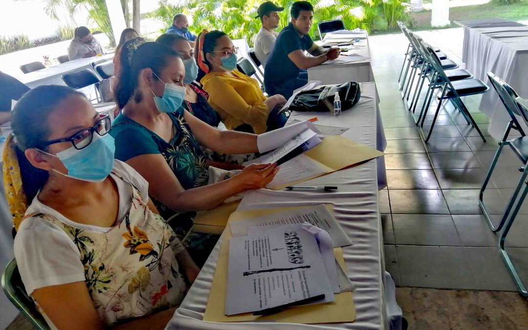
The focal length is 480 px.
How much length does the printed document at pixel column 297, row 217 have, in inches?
Roughly 10.5 in.
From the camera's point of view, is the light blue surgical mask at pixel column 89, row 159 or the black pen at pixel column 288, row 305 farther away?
The light blue surgical mask.
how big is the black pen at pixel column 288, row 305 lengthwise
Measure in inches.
Roughly 5.6 in.
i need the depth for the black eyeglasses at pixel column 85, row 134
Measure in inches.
Roughly 46.3 in.
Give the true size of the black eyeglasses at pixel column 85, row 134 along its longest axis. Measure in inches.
Roughly 6.9 in.
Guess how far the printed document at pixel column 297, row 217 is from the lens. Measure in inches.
Roughly 47.4 in.
